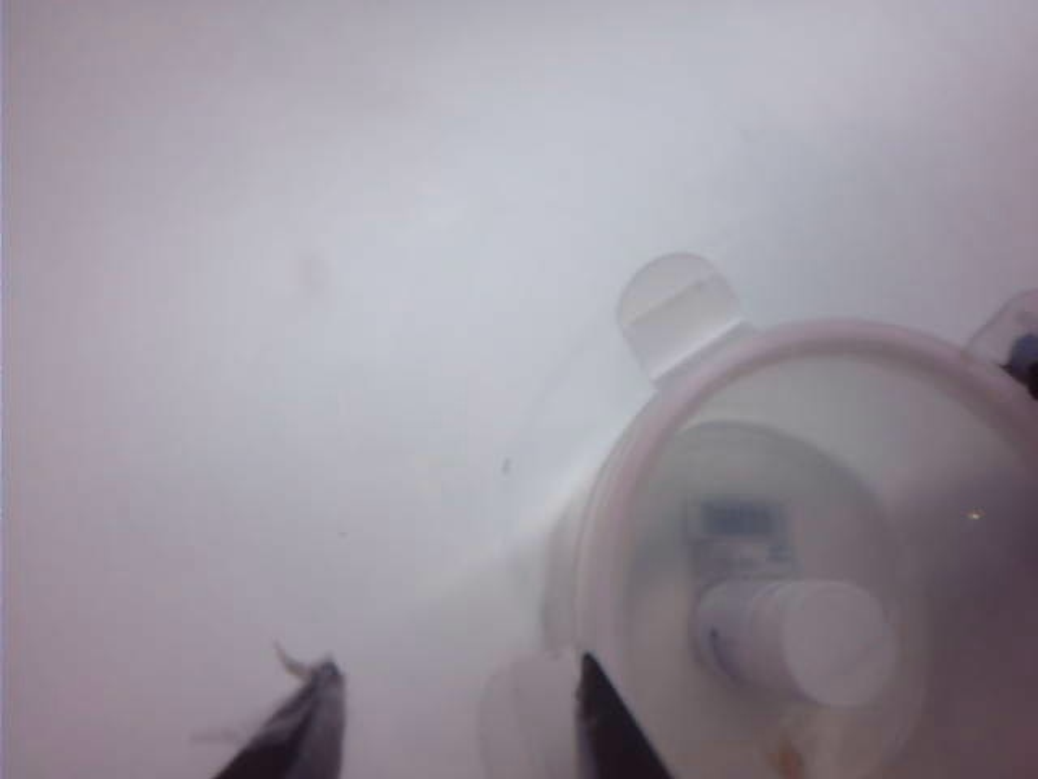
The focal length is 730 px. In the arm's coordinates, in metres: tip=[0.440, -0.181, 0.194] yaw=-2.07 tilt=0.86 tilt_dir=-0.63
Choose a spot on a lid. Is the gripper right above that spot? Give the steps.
Lid: at (837, 463)
Where the gripper would land: (424, 668)
Gap right in the image ≈ 0.149 m
Gap up in the image ≈ 0.076 m
Image right, in the arm's axes = (cos(yaw), sin(yaw)) = (cos(-2.07), sin(-2.07)) = (-0.479, -0.878)
Image up, in the arm's axes = (-sin(yaw), cos(yaw)) = (0.878, -0.479)
Move = gap right × image right + gap up × image up = 0.149 × (-0.479, -0.878) + 0.076 × (0.878, -0.479) = (-0.005, -0.167) m
Target = tip + move = (0.440, -0.181) + (-0.005, -0.167) = (0.435, -0.348) m
Distance to move = √((-0.005)² + (-0.167)²) = 0.167 m
Lined up (within 0.02 m)? 0.167 ≥ 0.02, so no
